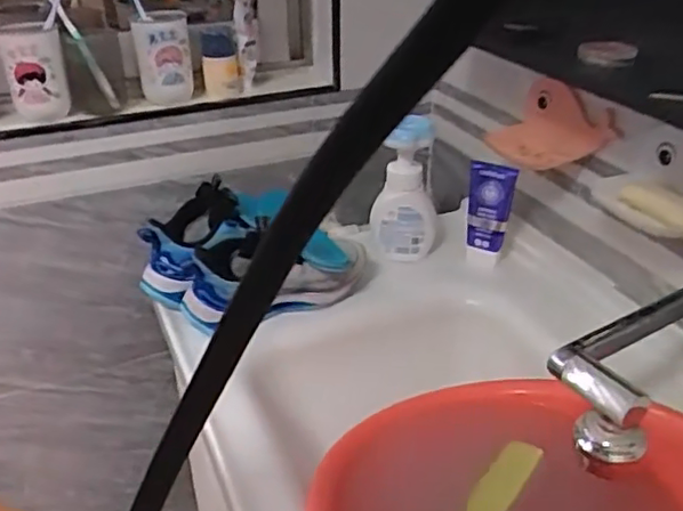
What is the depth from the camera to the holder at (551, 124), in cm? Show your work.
Opposite edges: (574, 89), (508, 161)
True span across the view ≈ 12.2 cm
Span in pixels = √((574 - 508)² + (161 - 89)²) = 98 px
Focal length ≈ 690 px
Depth = focal length · true span / span in pixels = 690 · 12.2 / 98 = 85.9 cm
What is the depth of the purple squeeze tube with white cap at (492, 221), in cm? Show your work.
Opposite edges: (496, 163), (475, 266)
True span across the view ≈ 13.6 cm
Span in pixels = √((496 - 475)² + (266 - 163)²) = 105 px
Depth = focal length · true span / span in pixels = 690 · 13.6 / 105 = 89.4 cm
